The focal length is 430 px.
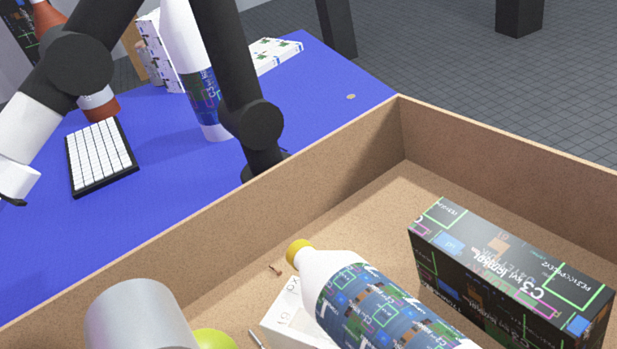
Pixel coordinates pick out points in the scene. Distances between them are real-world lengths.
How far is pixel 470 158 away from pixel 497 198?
0.209ft

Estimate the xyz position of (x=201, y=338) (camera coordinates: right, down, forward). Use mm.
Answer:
(-104, 161, 425)

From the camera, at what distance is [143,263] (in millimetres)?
499

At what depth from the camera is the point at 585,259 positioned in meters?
0.48

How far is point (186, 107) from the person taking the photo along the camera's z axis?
1.07 m

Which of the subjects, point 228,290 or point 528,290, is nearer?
point 528,290

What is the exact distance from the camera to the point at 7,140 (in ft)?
1.65

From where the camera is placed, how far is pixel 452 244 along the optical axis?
409 mm

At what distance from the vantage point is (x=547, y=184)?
1.588 ft

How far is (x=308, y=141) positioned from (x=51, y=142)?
27.33 inches

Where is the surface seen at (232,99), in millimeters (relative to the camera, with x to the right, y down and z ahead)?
(-107, -107, 610)

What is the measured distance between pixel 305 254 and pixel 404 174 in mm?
303

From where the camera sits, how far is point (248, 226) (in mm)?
565

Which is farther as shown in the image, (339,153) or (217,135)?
(217,135)

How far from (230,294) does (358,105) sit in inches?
18.90

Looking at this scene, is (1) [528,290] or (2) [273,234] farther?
(2) [273,234]

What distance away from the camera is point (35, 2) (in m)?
0.96
